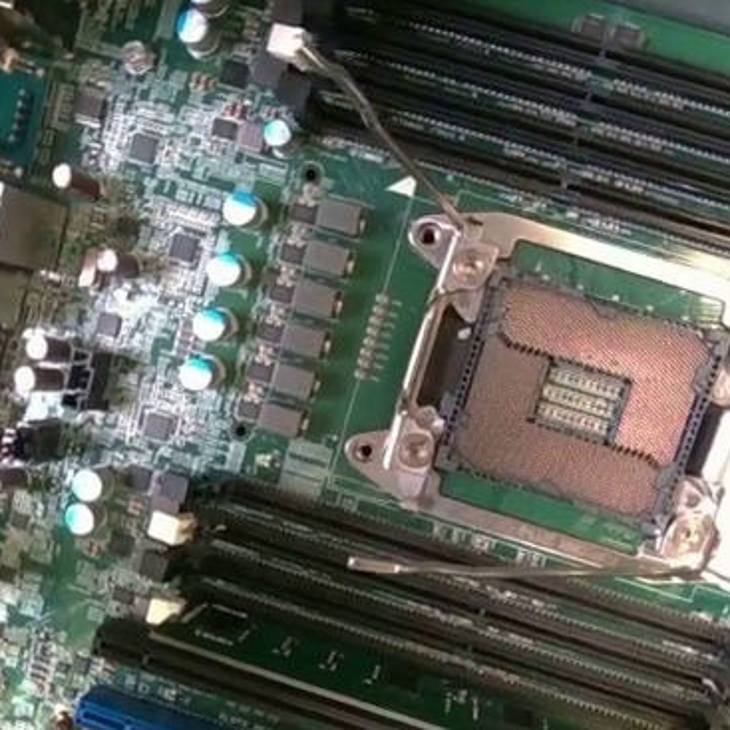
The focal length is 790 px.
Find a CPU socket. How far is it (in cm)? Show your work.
Position in the image: (563, 396)
Endpoints: (539, 549), (631, 250)
Apparent size = √((631 - 539)² + (549 - 250)²) = 313 px
Real size ≈ 7.7 cm
Depth = focal length · real size / apparent size = 790 · 7.7 / 313 = 19.4 cm
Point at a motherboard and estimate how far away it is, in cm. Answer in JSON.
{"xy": [325, 436], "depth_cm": 20.2}
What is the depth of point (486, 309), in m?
0.192
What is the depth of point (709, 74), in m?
0.181
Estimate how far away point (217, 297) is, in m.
0.200
